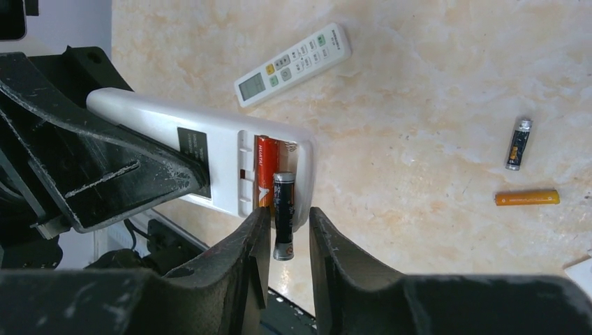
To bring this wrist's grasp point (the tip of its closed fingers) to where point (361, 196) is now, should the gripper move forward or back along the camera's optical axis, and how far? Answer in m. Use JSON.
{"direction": "forward", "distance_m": 0.187}

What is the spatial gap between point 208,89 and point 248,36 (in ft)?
0.327

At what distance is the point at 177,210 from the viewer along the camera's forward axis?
20.57 inches

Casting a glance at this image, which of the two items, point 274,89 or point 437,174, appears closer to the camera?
point 437,174

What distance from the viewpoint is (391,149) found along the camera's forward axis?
12.16 inches

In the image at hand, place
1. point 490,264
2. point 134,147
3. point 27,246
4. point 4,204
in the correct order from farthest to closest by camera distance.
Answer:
point 490,264 > point 27,246 > point 4,204 > point 134,147

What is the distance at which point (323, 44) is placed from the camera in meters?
0.306

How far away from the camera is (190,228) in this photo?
1.685 feet

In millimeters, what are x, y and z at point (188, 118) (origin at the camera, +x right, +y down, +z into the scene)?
(-51, -24, 142)

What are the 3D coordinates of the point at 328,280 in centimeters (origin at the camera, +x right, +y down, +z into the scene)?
(0.8, 2.8, 7.6)

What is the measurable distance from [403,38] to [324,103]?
0.102 meters

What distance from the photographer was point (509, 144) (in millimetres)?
255

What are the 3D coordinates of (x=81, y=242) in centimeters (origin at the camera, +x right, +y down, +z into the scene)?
(-49.0, 16.6, 68.1)

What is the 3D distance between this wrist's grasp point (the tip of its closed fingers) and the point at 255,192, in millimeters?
18

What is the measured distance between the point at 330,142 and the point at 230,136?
0.217 metres

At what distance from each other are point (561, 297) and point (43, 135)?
205mm

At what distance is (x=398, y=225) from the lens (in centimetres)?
32.0

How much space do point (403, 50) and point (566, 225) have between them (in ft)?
0.668

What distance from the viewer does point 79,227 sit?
164mm

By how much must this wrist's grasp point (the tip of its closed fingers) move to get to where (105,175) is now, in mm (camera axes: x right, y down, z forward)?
(-97, -17, 10)

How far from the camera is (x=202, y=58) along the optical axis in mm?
424

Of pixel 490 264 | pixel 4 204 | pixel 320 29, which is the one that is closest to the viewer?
pixel 4 204

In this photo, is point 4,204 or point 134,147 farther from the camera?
point 4,204

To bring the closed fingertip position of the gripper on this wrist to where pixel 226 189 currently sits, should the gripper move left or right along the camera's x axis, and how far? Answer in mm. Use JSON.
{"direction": "left", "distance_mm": 31}

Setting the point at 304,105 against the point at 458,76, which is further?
the point at 304,105

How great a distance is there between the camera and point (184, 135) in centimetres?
14.6

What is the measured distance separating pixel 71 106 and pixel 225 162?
87 millimetres
